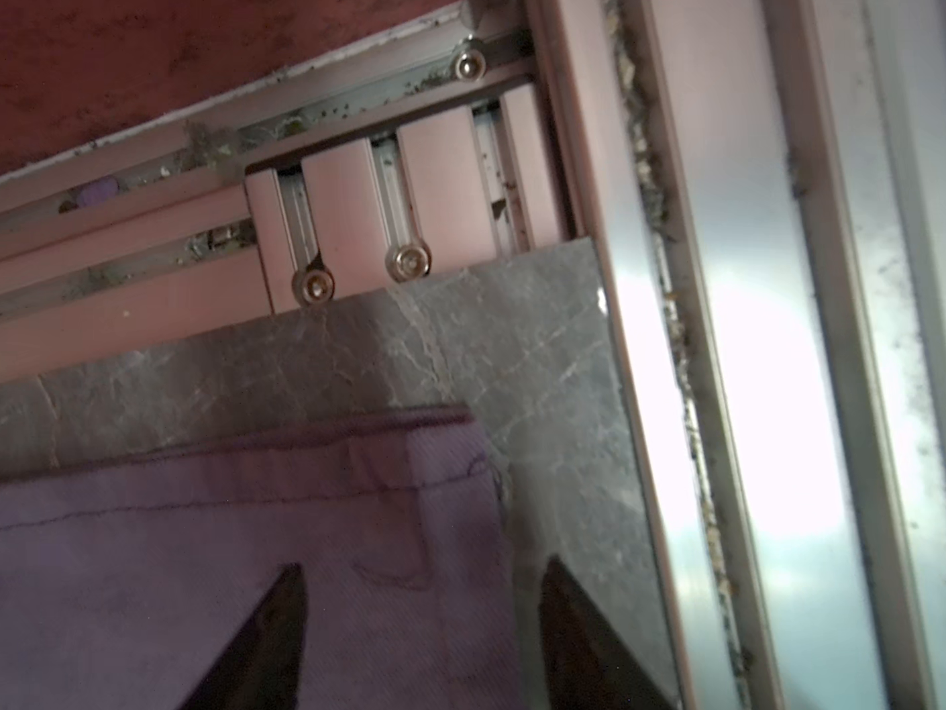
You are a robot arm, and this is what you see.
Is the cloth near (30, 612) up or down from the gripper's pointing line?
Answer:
down
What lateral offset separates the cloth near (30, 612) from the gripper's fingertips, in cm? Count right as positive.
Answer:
-11.9
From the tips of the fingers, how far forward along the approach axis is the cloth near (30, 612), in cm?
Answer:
2.4
